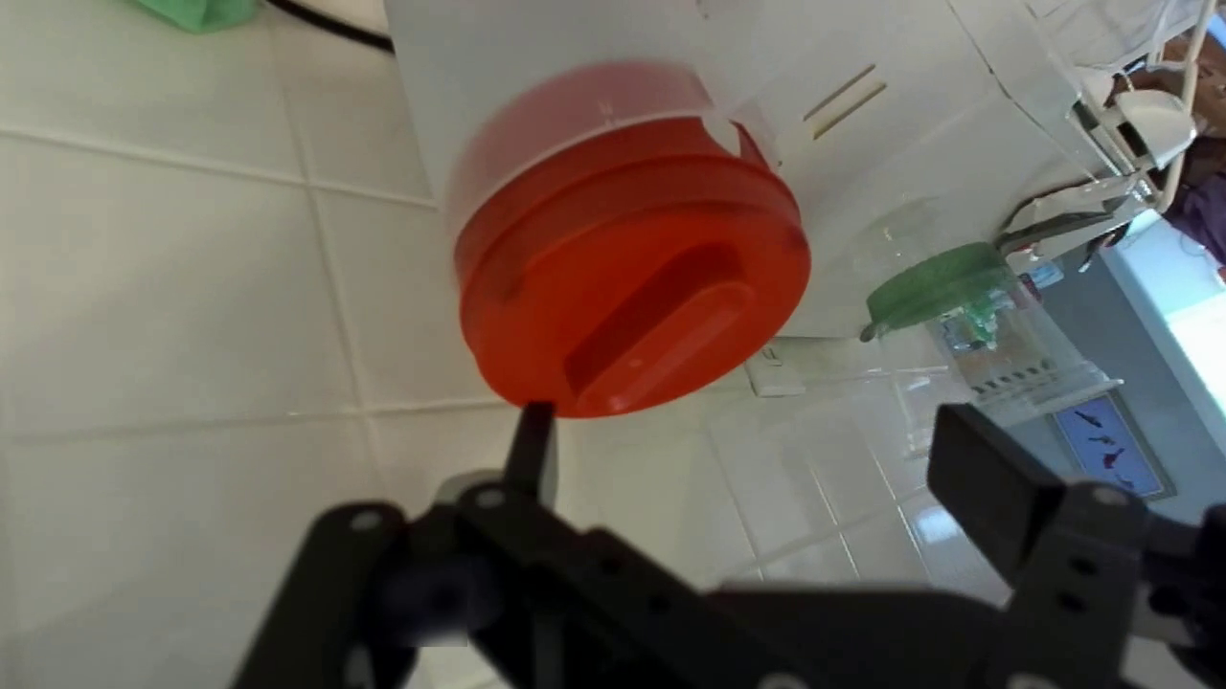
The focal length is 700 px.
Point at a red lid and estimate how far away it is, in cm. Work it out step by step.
Location: (632, 255)
Endpoints: (468, 343), (791, 196)
Size in pixels = √((791 − 468)² + (343 − 196)²) = 355 px
Real size ≈ 10.6 cm
Depth = focal length × real size / size in pixels = 700 × 10.6 / 355 = 20.9 cm
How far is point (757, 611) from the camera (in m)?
0.092
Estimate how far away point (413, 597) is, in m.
0.111
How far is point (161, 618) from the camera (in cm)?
20.6
